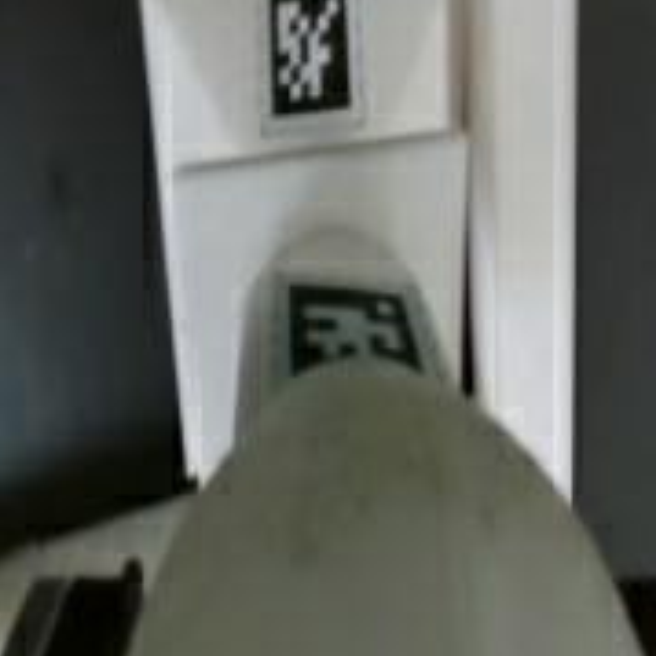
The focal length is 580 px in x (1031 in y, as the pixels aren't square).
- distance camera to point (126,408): 18.8 centimetres
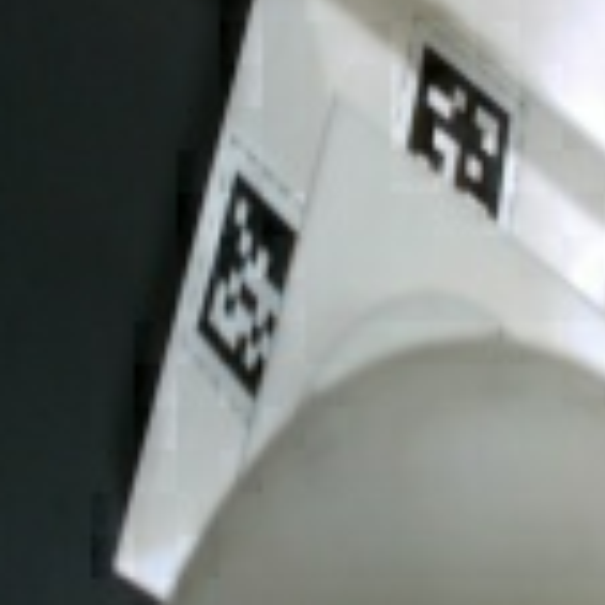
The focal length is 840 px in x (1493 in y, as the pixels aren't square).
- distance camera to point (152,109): 17.9 centimetres
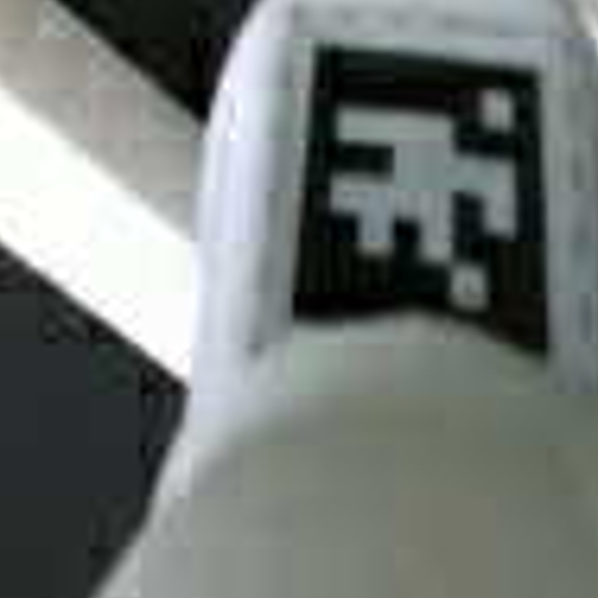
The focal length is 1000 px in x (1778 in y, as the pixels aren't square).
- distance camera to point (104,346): 25.5 centimetres
